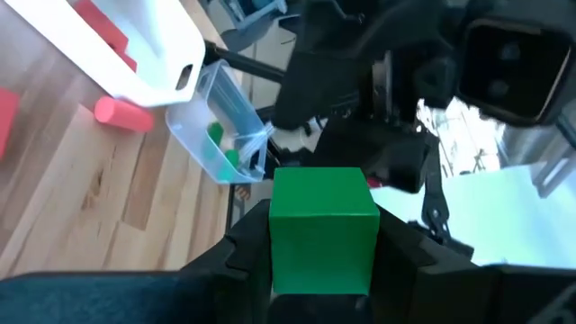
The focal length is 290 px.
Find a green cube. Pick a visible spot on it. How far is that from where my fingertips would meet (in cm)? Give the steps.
Where the fingertips would meet: at (317, 215), depth: about 11.0 cm
Green cube: at (325, 214), depth: about 8.3 cm
Ahead = object depth - fingertip depth = 8.3 - 11.0 = -2.7 cm
Right of the fingertips: about 0.0 cm
Down from the fingertips: about -0.5 cm
Total distance = sqrt(ahead^2 + right^2 + down^2) = sqrt((-2.7)^2 + 0.0^2 + (-0.5)^2) = 2.7 cm
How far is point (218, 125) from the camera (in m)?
0.568
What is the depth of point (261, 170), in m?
0.568
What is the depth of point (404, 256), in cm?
6.7
